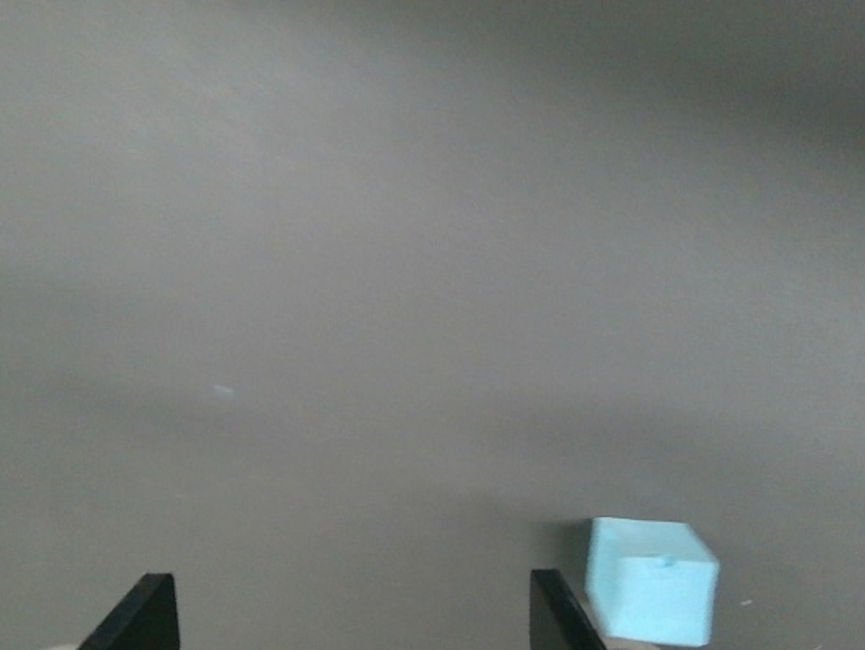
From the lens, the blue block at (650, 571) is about 0.366 metres away.
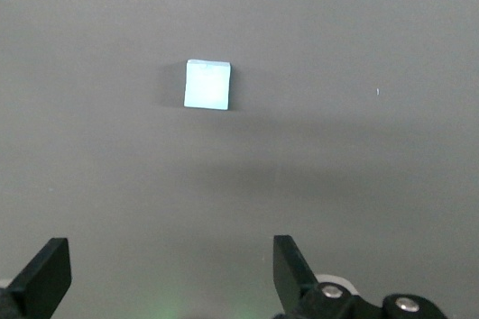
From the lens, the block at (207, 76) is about 0.465 metres away.
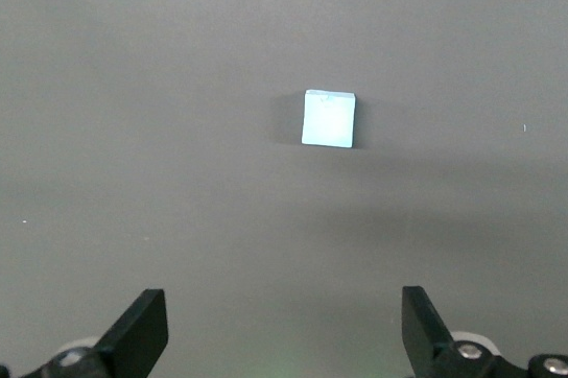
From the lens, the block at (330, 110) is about 0.468 metres away.
